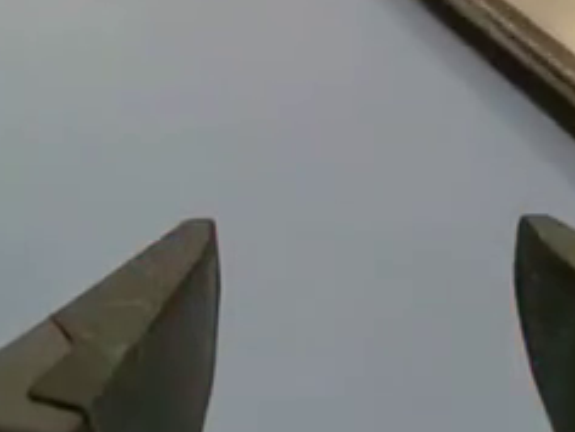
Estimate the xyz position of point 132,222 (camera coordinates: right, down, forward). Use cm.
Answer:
(-6.8, 0.2, 35.0)

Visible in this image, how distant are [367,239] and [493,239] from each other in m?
0.060

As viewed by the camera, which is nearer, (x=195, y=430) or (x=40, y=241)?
(x=195, y=430)

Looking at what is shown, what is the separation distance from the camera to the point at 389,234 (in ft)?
1.191

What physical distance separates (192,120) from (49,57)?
9.2 centimetres

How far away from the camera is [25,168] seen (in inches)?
14.36

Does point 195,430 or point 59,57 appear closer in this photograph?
point 195,430

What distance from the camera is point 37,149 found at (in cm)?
37.4

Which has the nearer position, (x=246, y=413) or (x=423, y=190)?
(x=246, y=413)

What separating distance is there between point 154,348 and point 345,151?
329 millimetres

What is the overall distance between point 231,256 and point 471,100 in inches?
7.12

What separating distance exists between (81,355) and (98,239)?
279mm

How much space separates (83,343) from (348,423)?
23.7cm

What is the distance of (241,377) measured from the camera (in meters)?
0.305

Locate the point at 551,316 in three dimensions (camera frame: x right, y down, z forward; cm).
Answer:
(3.1, 1.2, 9.5)

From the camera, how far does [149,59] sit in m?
0.432

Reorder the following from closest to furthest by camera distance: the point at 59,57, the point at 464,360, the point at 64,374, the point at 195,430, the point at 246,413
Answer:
1. the point at 64,374
2. the point at 195,430
3. the point at 246,413
4. the point at 464,360
5. the point at 59,57

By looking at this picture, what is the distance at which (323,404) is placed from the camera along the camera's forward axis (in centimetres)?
30.1

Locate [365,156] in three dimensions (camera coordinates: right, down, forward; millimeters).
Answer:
(39, -31, 398)

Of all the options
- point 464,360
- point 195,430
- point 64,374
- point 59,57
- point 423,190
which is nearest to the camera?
point 64,374

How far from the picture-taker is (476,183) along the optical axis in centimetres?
39.3

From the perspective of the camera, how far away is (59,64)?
1.383 feet

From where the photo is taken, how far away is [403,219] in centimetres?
37.0
